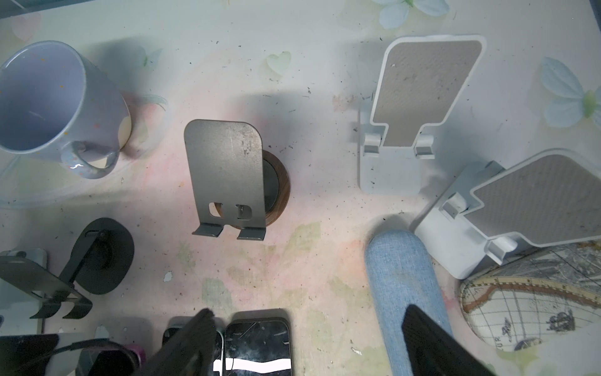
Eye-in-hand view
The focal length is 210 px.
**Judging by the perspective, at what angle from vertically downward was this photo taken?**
13 deg.

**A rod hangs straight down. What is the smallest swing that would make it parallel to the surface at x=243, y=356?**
85 deg.

